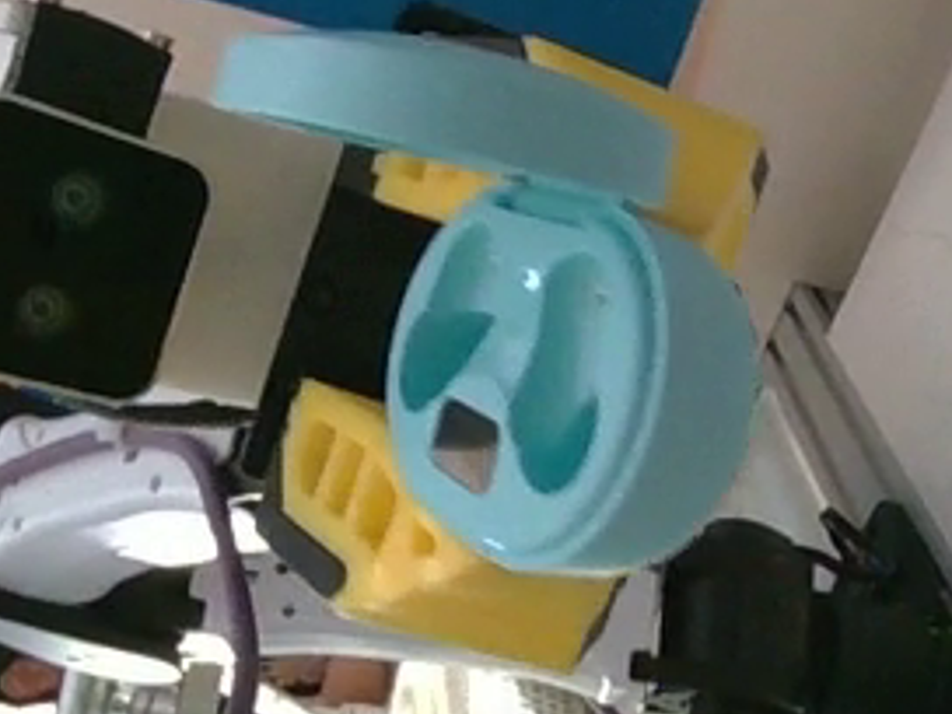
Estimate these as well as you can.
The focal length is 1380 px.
How far is the lid at column 428, row 99 from me, looking through this camera? Answer in a sentence. -> I'd estimate 121 mm.
Looking at the picture, what's the actual width of the lid at column 428, row 99? Tell me briefly. -> 11 mm or so.
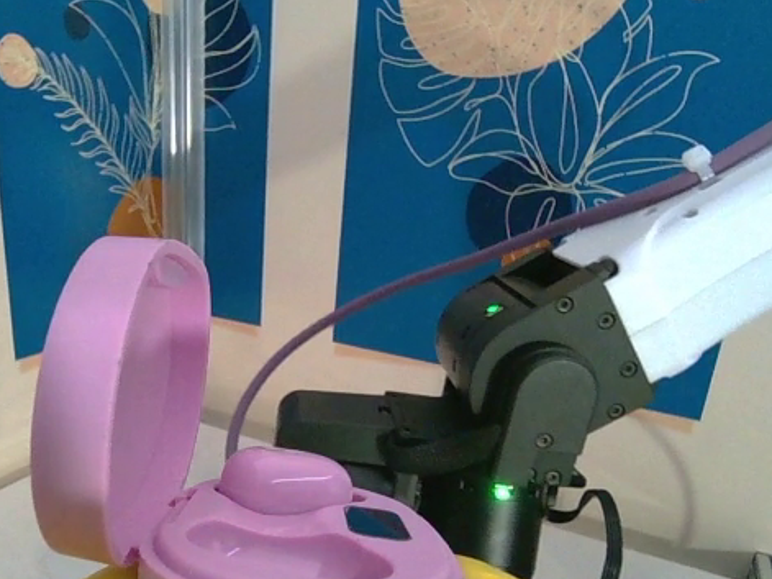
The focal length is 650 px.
How far is the lid from me, looking through this camera? Answer in a sentence. -> I'd estimate 77 mm.
